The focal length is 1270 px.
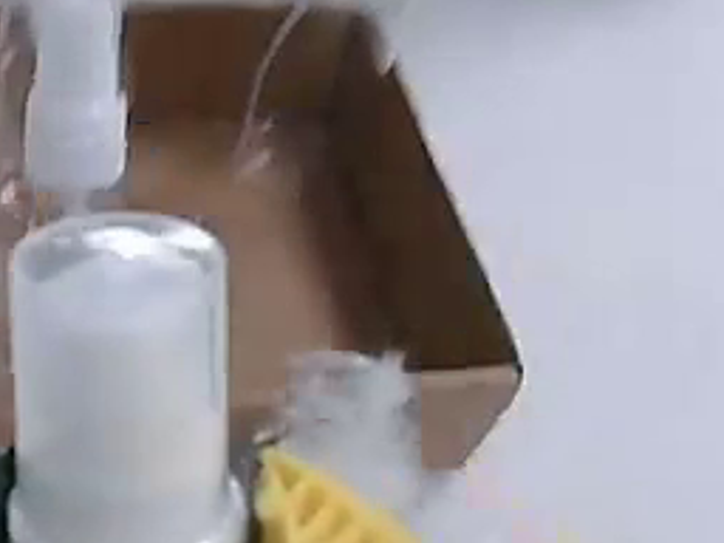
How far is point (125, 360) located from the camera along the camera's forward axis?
4.16 inches

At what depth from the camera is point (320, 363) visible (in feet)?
1.362

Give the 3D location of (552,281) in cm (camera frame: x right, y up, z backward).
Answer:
(6.7, -0.3, -47.3)

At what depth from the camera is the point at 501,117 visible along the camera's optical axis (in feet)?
1.709

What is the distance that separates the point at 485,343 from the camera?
37.8cm

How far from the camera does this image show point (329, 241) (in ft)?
1.474

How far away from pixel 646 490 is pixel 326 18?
18.4 cm

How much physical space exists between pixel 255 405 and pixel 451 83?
8.83 inches

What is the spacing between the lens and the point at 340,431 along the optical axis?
14.09 inches

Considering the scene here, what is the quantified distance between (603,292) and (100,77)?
0.251 meters

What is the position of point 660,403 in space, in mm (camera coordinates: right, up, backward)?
(98, -44, -452)

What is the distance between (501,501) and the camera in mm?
407

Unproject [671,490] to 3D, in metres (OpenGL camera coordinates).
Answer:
(0.097, -0.069, -0.430)

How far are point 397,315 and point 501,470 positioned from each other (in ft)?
0.191

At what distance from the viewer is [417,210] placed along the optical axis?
412 millimetres

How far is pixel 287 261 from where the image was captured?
438 mm

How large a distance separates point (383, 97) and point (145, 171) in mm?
87

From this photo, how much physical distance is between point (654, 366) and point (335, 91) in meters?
0.145
